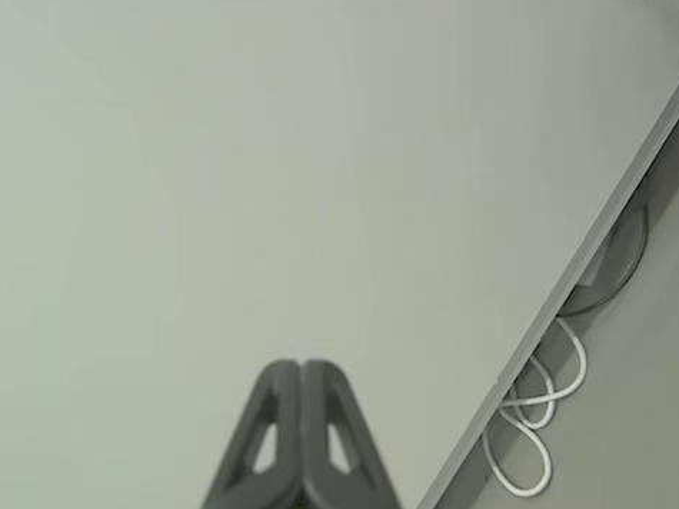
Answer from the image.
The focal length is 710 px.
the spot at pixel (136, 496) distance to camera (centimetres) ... 77
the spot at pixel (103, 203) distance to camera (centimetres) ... 65
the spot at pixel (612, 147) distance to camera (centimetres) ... 72
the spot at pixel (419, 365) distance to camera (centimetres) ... 77
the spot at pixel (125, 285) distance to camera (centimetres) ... 68
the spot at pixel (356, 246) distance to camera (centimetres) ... 71
